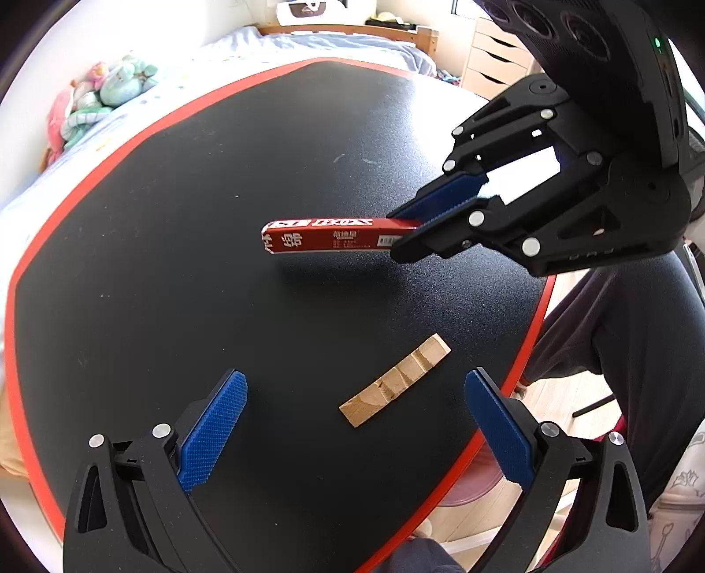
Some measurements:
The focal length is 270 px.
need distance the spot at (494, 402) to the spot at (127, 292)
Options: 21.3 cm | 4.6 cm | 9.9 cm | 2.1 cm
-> 21.3 cm
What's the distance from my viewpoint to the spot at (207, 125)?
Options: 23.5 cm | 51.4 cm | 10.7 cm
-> 23.5 cm
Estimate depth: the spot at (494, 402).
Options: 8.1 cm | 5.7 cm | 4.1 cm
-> 8.1 cm
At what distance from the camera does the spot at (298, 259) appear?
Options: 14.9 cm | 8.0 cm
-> 14.9 cm
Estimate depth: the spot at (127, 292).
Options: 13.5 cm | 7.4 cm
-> 13.5 cm
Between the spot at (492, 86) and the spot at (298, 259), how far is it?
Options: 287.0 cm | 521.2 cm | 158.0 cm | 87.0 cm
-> 158.0 cm
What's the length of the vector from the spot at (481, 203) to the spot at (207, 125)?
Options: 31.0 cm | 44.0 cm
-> 31.0 cm
